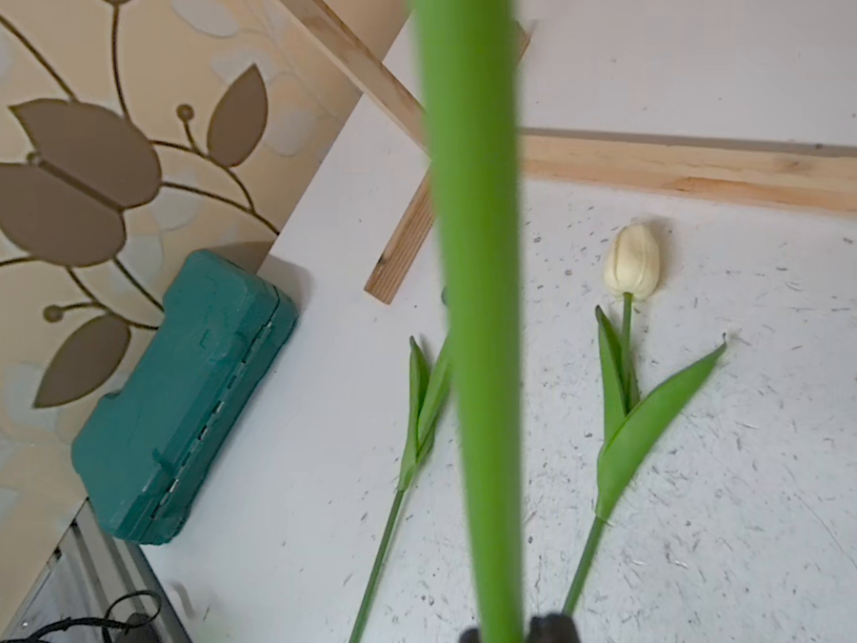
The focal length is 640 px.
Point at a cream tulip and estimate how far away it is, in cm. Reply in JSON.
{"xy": [634, 262], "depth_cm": 38.5}
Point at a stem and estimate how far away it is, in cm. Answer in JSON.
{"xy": [354, 639], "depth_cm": 41.8}
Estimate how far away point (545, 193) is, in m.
0.496
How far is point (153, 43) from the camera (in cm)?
65.6
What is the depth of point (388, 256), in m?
0.552
